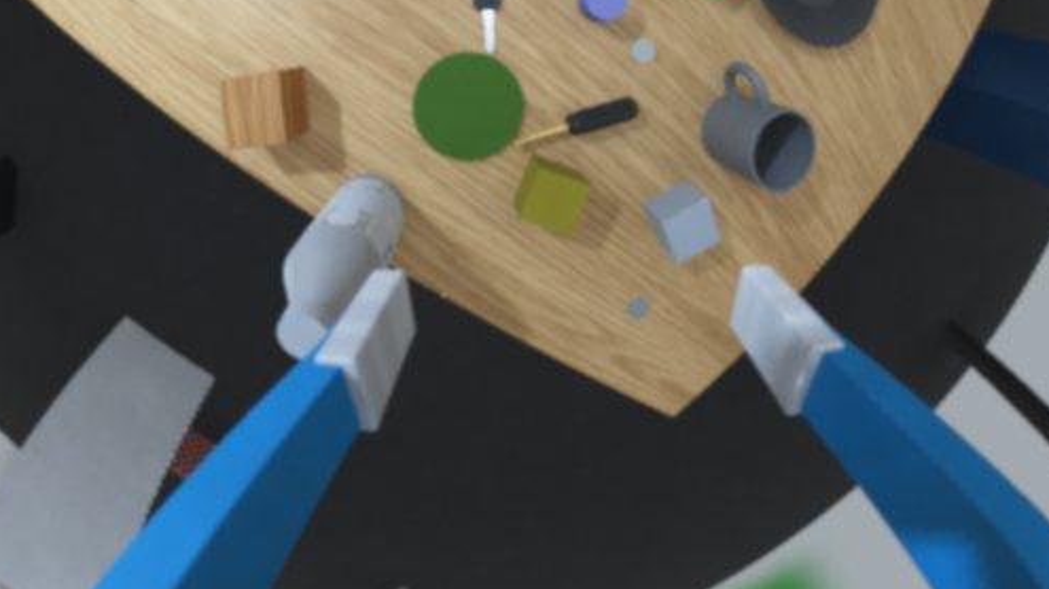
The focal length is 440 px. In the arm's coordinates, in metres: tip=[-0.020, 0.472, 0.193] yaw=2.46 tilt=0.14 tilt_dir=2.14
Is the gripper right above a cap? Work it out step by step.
Cap: at (602, 1)
Where the gripper would land: (503, 118)
Gap right in the image ≈ 0.073 m
Gap up in the image ≈ 0.093 m
Image right, in the arm's axes = (cos(yaw), sin(yaw)) = (cos(2.46), sin(2.46)) = (-0.777, 0.630)
Image up, in the arm's axes = (-sin(yaw), cos(yaw)) = (-0.630, -0.777)
Move = gap right · image right + gap up · image up = 0.073 · (-0.777, 0.630) + 0.093 · (-0.630, -0.777) = (-0.115, -0.026) m
Target = tip + move = (-0.020, 0.472) + (-0.115, -0.026) = (-0.135, 0.446) m
Distance to move = √((-0.115)² + (-0.026)²) = 0.118 m
Lined up (within 0.02 m)? 0.118 ≥ 0.02, so no
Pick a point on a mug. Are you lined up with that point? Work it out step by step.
Mug: at (740, 128)
Where the gripper would land: (503, 118)
Gap right in the image ≈ 0.180 m
Gap up in the image ≈ 0.003 m
Image right, in the arm's axes = (cos(yaw), sin(yaw)) = (cos(2.46), sin(2.46)) = (-0.777, 0.630)
Image up, in the arm's axes = (-sin(yaw), cos(yaw)) = (-0.630, -0.777)
Move = gap right · image right + gap up · image up = 0.180 · (-0.777, 0.630) + 0.003 · (-0.630, -0.777) = (-0.142, 0.111) m
Target = tip + move = (-0.020, 0.472) + (-0.142, 0.111) = (-0.162, 0.583) m
Distance to move = √((-0.142)² + 0.111²) = 0.180 m
Lined up (within 0.02 m)? 0.180 ≥ 0.02, so no
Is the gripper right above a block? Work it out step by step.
Block: at (552, 195)
Where the gripper would land: (503, 118)
Gap right in the image ≈ 0.033 m
Gap up in the image ≈ -0.055 m
Image right, in the arm's axes = (cos(yaw), sin(yaw)) = (cos(2.46), sin(2.46)) = (-0.777, 0.630)
Image up, in the arm's axes = (-sin(yaw), cos(yaw)) = (-0.630, -0.777)
Move = gap right · image right + gap up · image up = 0.033 · (-0.777, 0.630) + (-0.055) · (-0.630, -0.777) = (0.009, 0.064) m
Target = tip + move = (-0.020, 0.472) + (0.009, 0.064) = (-0.011, 0.536) m
Distance to move = √(0.009² + 0.064²) = 0.065 m
Lined up (within 0.02 m)? 0.065 ≥ 0.02, so no
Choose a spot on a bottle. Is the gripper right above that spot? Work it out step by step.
Bottle: at (340, 259)
Where the gripper would land: (503, 118)
Gap right in the image ≈ -0.103 m
Gap up in the image ≈ -0.050 m
Image right, in the arm's axes = (cos(yaw), sin(yaw)) = (cos(2.46), sin(2.46)) = (-0.777, 0.630)
Image up, in the arm's axes = (-sin(yaw), cos(yaw)) = (-0.630, -0.777)
Move = gap right · image right + gap up · image up = -0.103 · (-0.777, 0.630) + (-0.050) · (-0.630, -0.777) = (0.112, -0.026) m
Target = tip + move = (-0.020, 0.472) + (0.112, -0.026) = (0.092, 0.446) m
Distance to move = √(0.112² + (-0.026)²) = 0.115 m
Lined up (within 0.02 m)? 0.115 ≥ 0.02, so no
